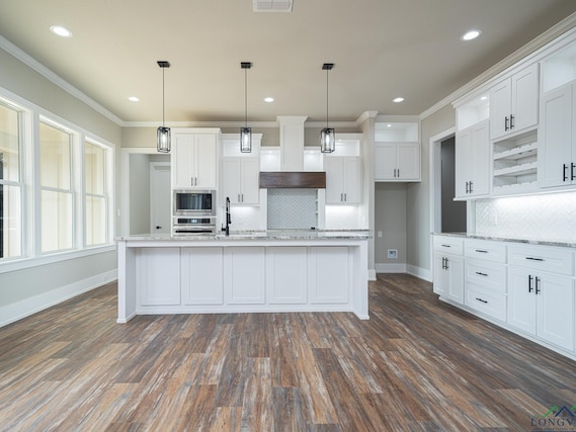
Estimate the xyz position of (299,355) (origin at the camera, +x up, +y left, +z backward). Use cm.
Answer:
(-116, -9, -236)

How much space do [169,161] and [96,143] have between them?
1971 millimetres

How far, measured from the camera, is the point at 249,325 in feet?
9.83

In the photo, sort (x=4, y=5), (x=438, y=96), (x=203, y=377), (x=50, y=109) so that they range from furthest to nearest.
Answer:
(x=438, y=96), (x=50, y=109), (x=4, y=5), (x=203, y=377)

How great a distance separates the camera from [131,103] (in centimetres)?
466

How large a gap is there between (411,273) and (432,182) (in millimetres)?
1859

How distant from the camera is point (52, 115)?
3627mm

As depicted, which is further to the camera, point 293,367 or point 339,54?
point 339,54

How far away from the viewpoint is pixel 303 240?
3.19 m

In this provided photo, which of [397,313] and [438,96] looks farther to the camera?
[438,96]

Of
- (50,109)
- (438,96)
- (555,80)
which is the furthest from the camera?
(438,96)

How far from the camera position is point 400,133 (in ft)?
19.2

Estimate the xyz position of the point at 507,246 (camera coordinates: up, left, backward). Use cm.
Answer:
(-31, -220, -298)

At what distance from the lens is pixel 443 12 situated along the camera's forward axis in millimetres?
2678

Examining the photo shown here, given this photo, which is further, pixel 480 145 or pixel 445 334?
pixel 480 145

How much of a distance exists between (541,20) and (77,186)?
6040 millimetres

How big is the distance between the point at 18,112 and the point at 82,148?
3.52 ft

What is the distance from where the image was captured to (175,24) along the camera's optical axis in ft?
8.91

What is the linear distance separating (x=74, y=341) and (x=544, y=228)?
484 centimetres

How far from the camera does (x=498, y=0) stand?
2.55m

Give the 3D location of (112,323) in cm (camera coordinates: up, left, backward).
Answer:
(-117, 191, -301)

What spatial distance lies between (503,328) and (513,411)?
158 cm

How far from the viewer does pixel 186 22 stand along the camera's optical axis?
269cm
